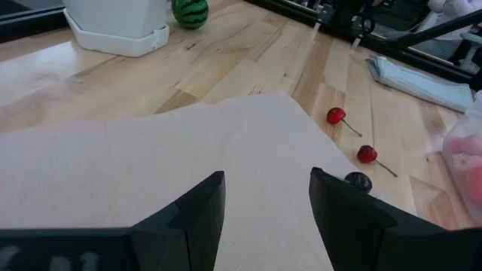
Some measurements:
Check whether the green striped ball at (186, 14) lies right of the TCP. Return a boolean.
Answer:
false
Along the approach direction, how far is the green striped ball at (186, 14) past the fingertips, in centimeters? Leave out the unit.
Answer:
35.0
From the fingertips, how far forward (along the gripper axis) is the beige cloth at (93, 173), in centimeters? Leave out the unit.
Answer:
7.3
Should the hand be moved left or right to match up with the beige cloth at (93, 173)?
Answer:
left
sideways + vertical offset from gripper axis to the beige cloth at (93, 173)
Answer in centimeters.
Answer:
left 13.0 / down 3.7
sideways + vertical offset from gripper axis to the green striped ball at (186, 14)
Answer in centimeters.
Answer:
left 10.6 / up 11.0
